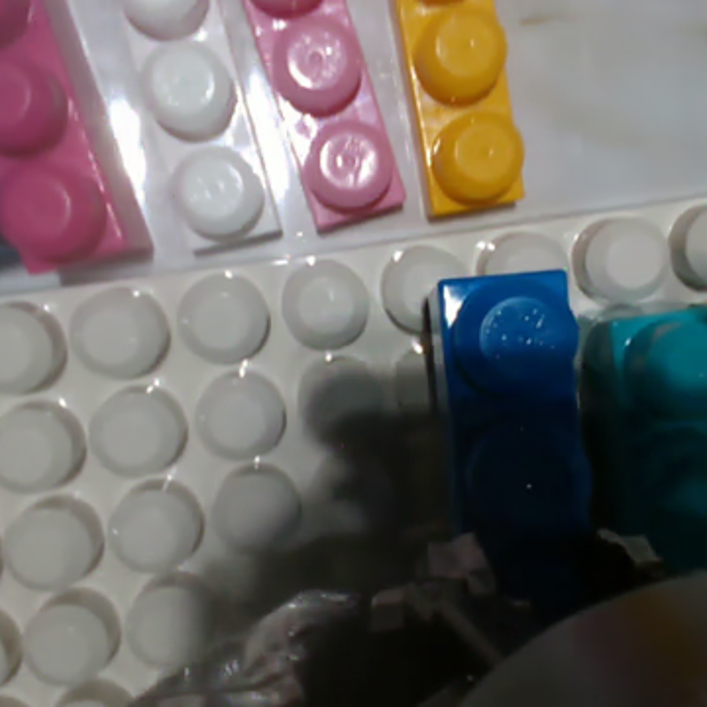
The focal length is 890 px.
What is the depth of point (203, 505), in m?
0.285
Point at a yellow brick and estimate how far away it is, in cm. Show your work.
Location: (472, 189)
Opposite edges: (416, 109), (507, 94)
Apparent size = √((507 − 416)² + (109 − 94)²) = 92 px
True size ≈ 2.9 cm
Depth = focal length × true size / apparent size = 890 × 2.9 / 92 = 28.1 cm
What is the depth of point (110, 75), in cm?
29.3
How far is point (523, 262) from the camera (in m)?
0.275
